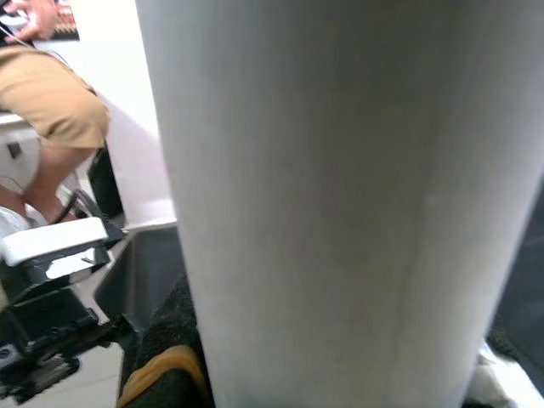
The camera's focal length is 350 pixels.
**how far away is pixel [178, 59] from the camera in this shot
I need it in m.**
0.047 m

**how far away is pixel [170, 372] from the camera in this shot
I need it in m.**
0.059 m

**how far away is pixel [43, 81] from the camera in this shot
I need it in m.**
0.893 m

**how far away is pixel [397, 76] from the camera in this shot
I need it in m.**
0.039 m

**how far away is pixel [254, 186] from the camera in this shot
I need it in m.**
0.048 m

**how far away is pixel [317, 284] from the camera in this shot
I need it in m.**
0.050 m

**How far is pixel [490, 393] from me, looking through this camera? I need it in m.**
0.061 m

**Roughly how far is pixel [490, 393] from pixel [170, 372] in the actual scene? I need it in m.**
0.056 m

